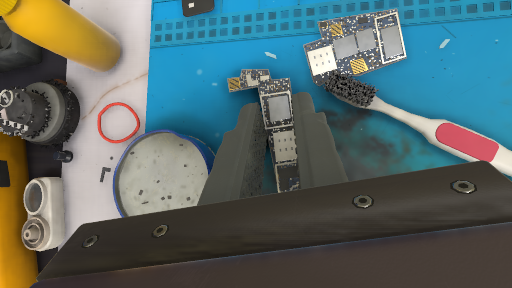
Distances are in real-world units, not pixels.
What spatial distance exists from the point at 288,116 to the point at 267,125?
0.015 meters

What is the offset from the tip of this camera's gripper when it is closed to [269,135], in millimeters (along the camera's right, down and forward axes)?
(-5, 12, 6)

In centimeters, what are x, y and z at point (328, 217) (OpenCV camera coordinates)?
(1.6, 1.6, 6.5)

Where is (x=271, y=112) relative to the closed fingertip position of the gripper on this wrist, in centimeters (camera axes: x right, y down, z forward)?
(-0.4, -0.3, 0.6)

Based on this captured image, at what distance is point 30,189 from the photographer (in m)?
0.230

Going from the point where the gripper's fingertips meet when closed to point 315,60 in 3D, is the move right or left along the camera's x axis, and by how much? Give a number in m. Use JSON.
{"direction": "right", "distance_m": 0.026}

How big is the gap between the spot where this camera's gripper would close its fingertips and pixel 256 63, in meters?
0.050

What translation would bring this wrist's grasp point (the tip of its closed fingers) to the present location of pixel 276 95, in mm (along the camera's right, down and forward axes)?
(-1, -14, 7)

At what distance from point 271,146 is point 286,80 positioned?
4.4 centimetres

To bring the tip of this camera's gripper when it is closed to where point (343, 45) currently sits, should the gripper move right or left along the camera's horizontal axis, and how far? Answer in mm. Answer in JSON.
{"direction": "right", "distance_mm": 45}

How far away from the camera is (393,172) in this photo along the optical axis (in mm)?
184

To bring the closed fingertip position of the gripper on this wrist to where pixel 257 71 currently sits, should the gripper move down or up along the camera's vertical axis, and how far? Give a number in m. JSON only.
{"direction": "up", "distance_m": 0.031}

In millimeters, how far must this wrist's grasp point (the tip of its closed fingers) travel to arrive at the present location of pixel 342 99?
43

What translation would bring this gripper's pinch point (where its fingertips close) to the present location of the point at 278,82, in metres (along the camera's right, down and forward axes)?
(0.001, -0.023, 0.008)

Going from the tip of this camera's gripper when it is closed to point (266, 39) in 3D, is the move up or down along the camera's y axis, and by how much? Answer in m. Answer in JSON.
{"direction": "up", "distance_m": 0.058}

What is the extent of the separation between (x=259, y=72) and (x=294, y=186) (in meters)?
0.078

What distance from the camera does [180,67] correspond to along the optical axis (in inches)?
8.83

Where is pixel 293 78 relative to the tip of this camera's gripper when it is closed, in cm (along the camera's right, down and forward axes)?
(1.2, -2.8, 2.0)

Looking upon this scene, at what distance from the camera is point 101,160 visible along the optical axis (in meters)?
0.234

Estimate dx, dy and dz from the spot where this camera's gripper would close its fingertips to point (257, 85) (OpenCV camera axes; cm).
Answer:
(-1.3, -2.1, 1.1)
